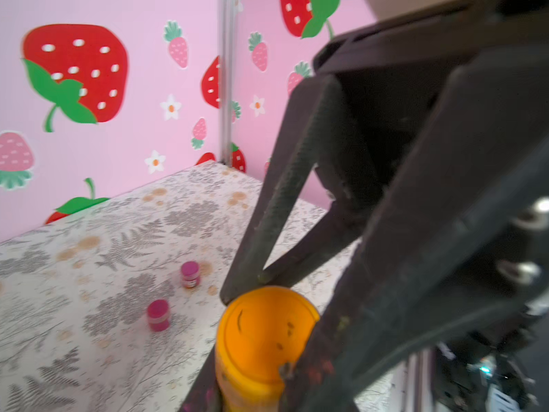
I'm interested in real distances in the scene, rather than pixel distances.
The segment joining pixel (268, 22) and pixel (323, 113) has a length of 69 centimeters.
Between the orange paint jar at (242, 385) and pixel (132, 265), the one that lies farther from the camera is pixel (132, 265).
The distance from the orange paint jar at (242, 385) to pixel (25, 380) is 40 centimeters.
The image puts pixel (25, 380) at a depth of 28 centimeters.
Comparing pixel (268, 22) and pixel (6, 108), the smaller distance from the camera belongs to pixel (6, 108).
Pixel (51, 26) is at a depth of 41 centimeters.
